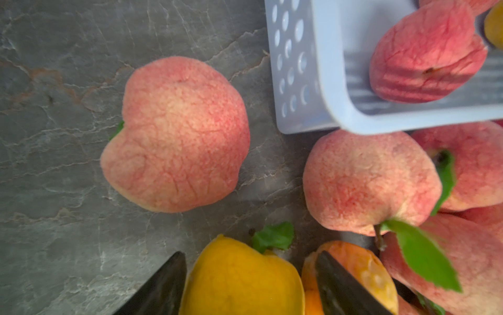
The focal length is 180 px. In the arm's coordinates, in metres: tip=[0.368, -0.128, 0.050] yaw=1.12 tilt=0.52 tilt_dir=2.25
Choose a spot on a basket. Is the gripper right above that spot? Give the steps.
Basket: at (325, 35)
Where the gripper would land: (236, 228)
Offset right in the image ≈ 0.018 m
Offset up in the image ≈ 0.090 m
Image right, in the arm's axes = (cos(yaw), sin(yaw)) = (cos(1.12), sin(1.12)) = (0.436, 0.900)
Image up, in the arm's axes = (-sin(yaw), cos(yaw)) = (-0.900, 0.436)
Move = offset right × image right + offset up × image up = 0.018 × (0.436, 0.900) + 0.090 × (-0.900, 0.436) = (-0.073, 0.055) m
New position = tip + move = (0.368, -0.128) + (-0.073, 0.055) = (0.295, -0.073) m
Distance to move = √((-0.073)² + 0.055²) = 0.091 m
Lined up (within 0.02 m)? 0.091 ≥ 0.02, so no
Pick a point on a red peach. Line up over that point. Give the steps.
Red peach: at (171, 161)
Where the gripper would land: (236, 228)
Offset right in the image ≈ -0.036 m
Offset up in the image ≈ 0.051 m
Image right, in the arm's axes = (cos(yaw), sin(yaw)) = (cos(1.12), sin(1.12)) = (0.436, 0.900)
Image up, in the arm's axes = (-sin(yaw), cos(yaw)) = (-0.900, 0.436)
Move = offset right × image right + offset up × image up = -0.036 × (0.436, 0.900) + 0.051 × (-0.900, 0.436) = (-0.062, -0.010) m
New position = tip + move = (0.368, -0.128) + (-0.062, -0.010) = (0.306, -0.138) m
Distance to move = √((-0.062)² + (-0.010)²) = 0.063 m
Lined up to begin with (within 0.02 m)? 0.063 ≥ 0.02, so no
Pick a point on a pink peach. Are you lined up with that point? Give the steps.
Pink peach: at (430, 53)
Where the gripper would land: (236, 228)
Offset right in the image ≈ 0.112 m
Offset up in the image ≈ 0.111 m
Image right, in the arm's axes = (cos(yaw), sin(yaw)) = (cos(1.12), sin(1.12)) = (0.436, 0.900)
Image up, in the arm's axes = (-sin(yaw), cos(yaw)) = (-0.900, 0.436)
Move = offset right × image right + offset up × image up = 0.112 × (0.436, 0.900) + 0.111 × (-0.900, 0.436) = (-0.051, 0.149) m
New position = tip + move = (0.368, -0.128) + (-0.051, 0.149) = (0.317, 0.021) m
Distance to move = √((-0.051)² + 0.149²) = 0.157 m
Lined up (within 0.02 m)? 0.157 ≥ 0.02, so no
